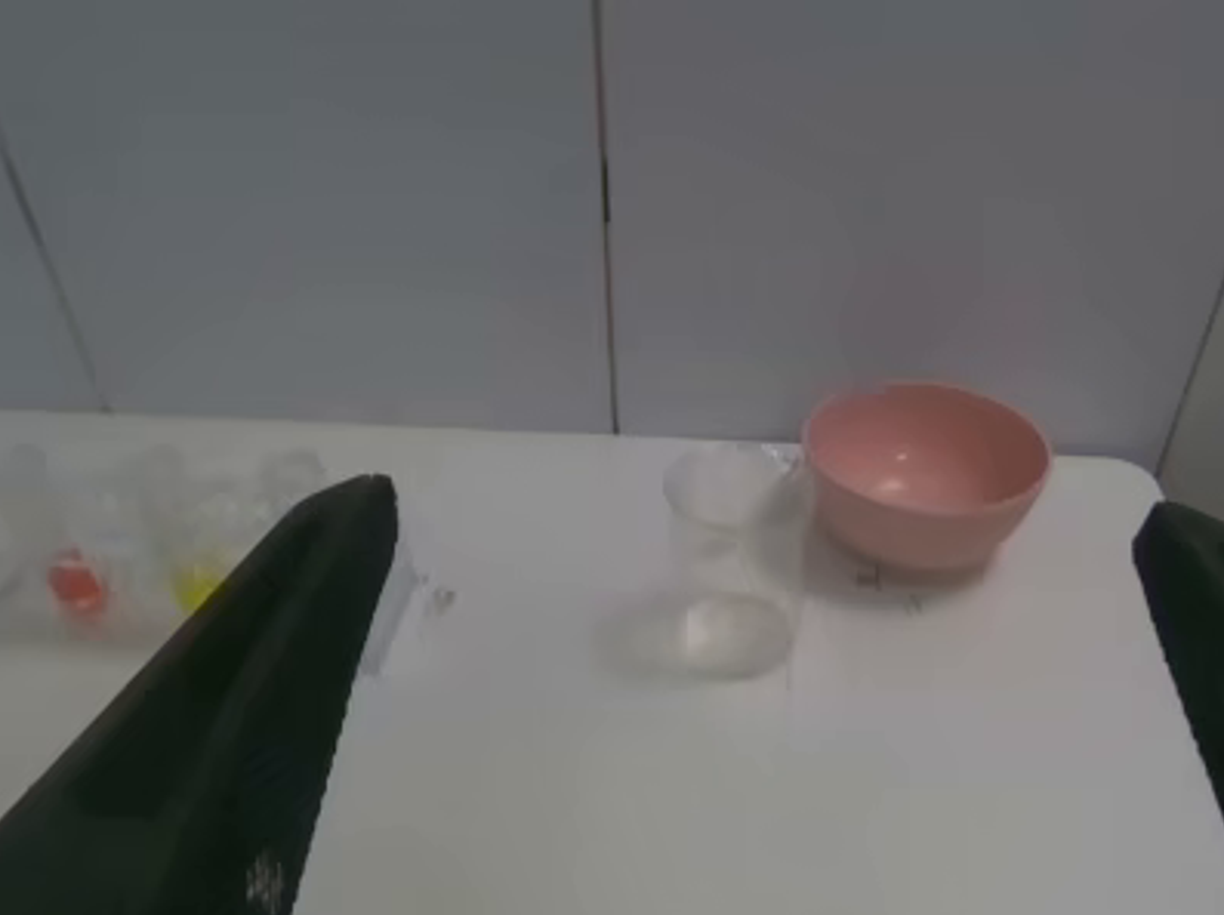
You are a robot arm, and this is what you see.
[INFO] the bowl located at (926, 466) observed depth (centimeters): 65
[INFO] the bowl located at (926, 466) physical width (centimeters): 14
